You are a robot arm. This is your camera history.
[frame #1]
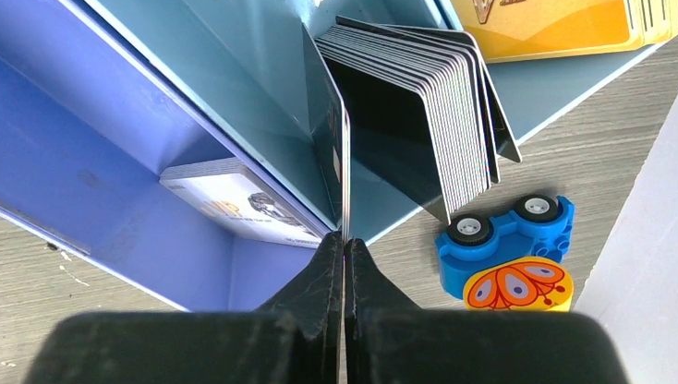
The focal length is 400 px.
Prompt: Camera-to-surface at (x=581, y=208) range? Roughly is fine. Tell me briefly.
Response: Approximately 29 centimeters.

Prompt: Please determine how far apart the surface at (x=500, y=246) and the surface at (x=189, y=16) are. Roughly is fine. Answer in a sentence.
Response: I get 22 centimeters.

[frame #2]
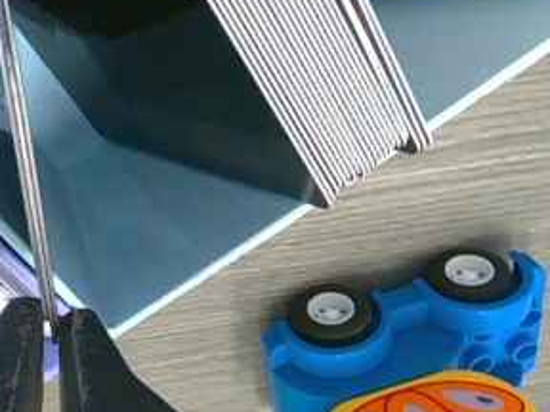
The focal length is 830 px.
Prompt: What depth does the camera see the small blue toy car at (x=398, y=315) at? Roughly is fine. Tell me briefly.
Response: Around 29 centimeters.

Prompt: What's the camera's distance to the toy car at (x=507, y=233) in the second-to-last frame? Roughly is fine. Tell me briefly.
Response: Depth: 26 centimeters.

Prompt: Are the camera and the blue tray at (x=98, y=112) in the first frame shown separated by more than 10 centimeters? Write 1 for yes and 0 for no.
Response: 1

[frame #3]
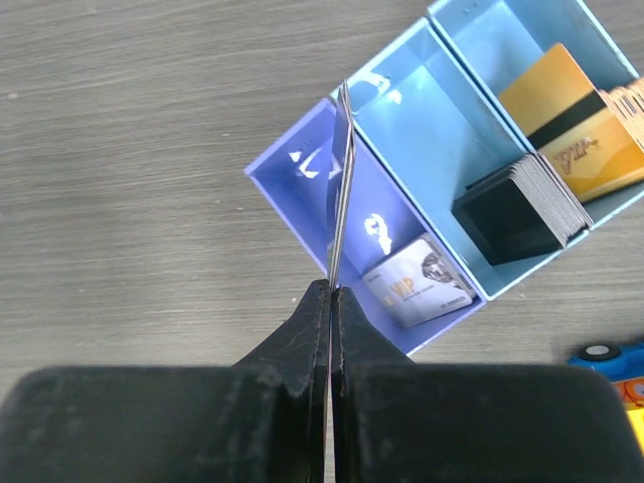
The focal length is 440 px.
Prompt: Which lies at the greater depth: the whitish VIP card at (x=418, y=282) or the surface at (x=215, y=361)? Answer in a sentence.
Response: The surface at (x=215, y=361) is deeper.

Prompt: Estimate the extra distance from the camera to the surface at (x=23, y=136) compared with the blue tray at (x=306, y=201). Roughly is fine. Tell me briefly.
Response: 6 centimeters behind.

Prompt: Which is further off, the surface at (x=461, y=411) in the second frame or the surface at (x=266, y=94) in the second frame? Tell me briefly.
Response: Farther: the surface at (x=461, y=411) in the second frame

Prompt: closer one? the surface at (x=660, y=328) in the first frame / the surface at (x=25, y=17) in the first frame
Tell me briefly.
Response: Looks like the surface at (x=25, y=17) in the first frame.

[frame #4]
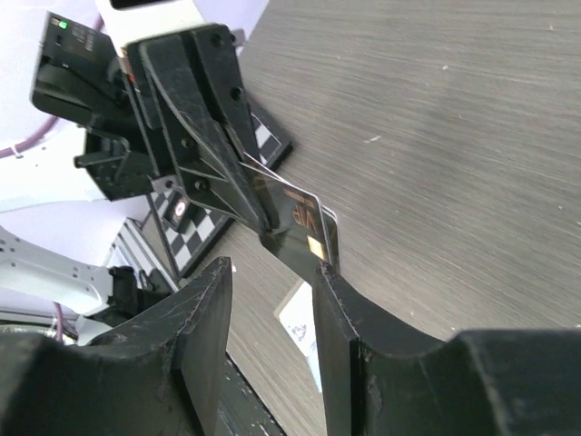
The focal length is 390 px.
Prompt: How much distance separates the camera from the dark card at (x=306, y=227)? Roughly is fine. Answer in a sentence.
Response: I'd say 18 centimeters.

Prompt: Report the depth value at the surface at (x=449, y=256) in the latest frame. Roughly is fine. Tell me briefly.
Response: Roughly 42 centimeters from the viewpoint.

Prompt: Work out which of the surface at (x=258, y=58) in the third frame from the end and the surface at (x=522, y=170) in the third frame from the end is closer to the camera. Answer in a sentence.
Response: The surface at (x=258, y=58) in the third frame from the end is closer.

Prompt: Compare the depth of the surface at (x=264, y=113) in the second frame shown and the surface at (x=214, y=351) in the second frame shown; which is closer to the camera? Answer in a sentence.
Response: That's the surface at (x=264, y=113) in the second frame shown.

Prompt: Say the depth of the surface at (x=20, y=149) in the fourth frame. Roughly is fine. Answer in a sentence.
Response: It's roughly 35 centimeters from the lens.

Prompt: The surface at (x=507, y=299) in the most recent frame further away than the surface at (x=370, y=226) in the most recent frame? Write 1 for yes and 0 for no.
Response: 0

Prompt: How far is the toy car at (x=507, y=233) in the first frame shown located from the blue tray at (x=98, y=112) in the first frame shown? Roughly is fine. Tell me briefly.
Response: 24 centimeters or so.

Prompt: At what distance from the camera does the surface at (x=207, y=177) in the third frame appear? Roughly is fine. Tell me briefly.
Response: Maybe 39 centimeters.

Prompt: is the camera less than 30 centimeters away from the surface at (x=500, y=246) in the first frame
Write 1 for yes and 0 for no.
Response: 1

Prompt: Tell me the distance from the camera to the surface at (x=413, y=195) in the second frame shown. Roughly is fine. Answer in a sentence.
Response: That's 29 centimeters.

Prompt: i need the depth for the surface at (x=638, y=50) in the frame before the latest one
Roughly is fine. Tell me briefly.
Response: 31 centimeters from the camera.

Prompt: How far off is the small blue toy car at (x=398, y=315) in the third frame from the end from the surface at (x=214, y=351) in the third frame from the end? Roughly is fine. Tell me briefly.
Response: ~6 centimeters

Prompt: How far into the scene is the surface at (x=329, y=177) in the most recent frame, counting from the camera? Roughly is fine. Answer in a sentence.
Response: The camera is 57 centimeters from the surface at (x=329, y=177) in the most recent frame.

